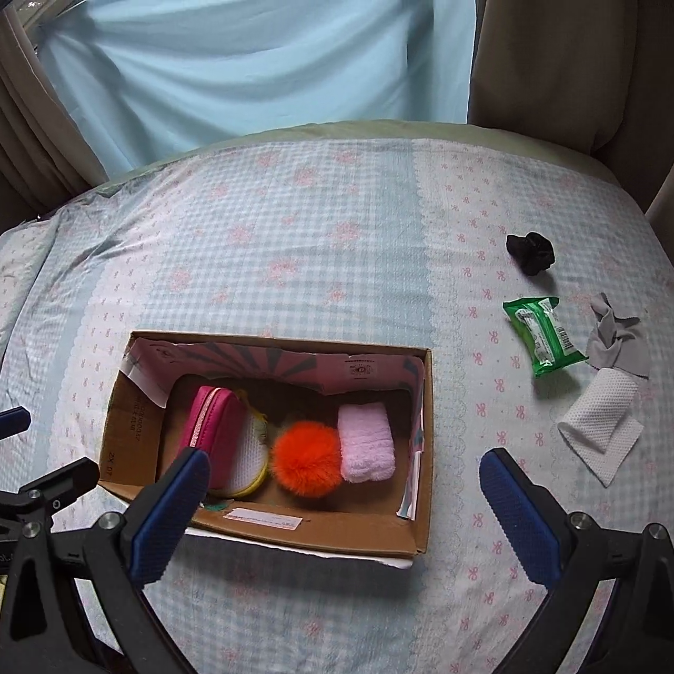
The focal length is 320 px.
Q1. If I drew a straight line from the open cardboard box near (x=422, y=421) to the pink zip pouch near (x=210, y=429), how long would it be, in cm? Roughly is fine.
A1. They're about 18 cm apart.

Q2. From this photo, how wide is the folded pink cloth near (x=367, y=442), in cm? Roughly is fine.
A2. 5 cm

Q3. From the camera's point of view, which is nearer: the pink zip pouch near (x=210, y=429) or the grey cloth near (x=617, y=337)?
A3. The pink zip pouch is nearer.

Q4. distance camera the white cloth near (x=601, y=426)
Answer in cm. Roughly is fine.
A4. The camera is 28 cm from the white cloth near (x=601, y=426).

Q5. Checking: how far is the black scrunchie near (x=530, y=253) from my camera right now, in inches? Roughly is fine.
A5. Estimated at 14 in.

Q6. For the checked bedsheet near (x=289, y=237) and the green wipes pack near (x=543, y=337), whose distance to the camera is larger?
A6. That would be the checked bedsheet.

